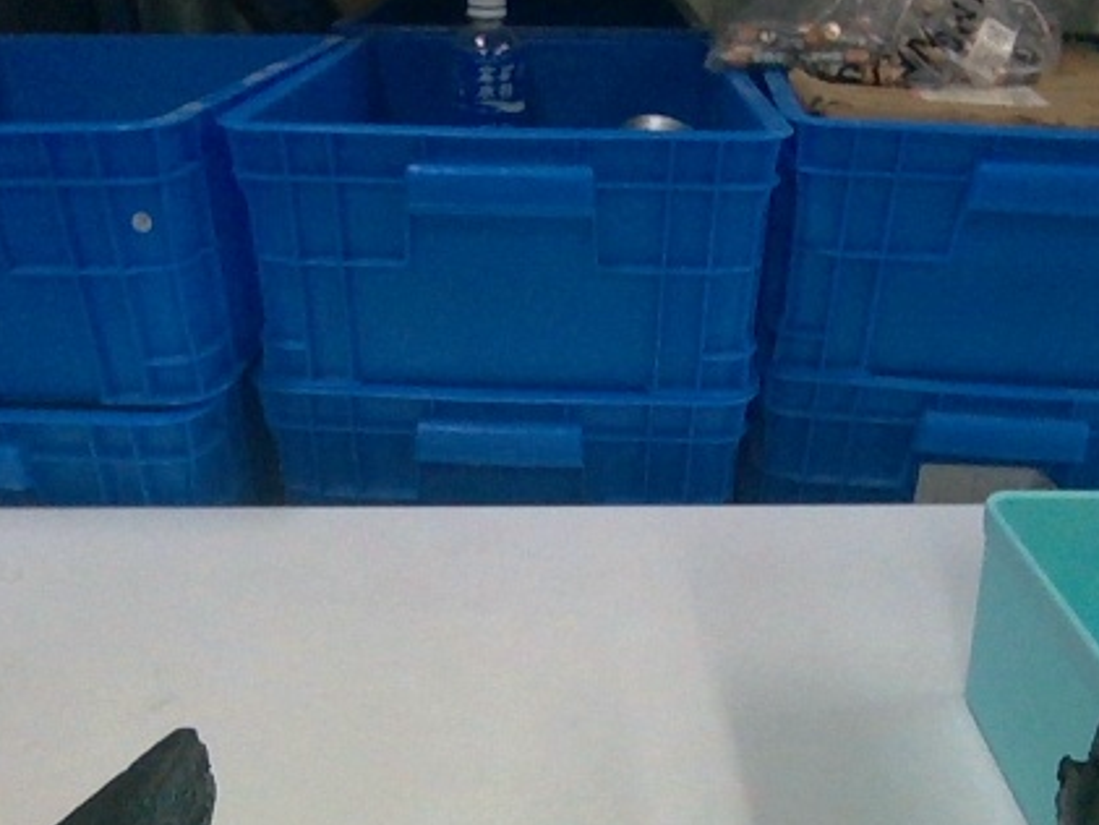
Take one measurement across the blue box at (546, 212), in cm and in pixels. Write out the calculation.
Actual size ~ 28.5 cm
Endpoints: (251, 210), (762, 215)
Apparent size = sqrt((762 - 251)**2 + (215 - 210)**2) = 511 px
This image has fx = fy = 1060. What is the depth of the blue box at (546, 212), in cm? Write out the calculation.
Depth = focal length * actual size / apparent size = 1060 * 28.5 / 511 = 59.1 cm
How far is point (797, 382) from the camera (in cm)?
67.0
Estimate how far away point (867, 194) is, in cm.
61.2
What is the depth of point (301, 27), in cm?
132.6
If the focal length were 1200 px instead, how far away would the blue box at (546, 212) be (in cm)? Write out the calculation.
Depth = focal length * actual size / apparent size = 1200 * 28.5 / 511 = 66.9 cm
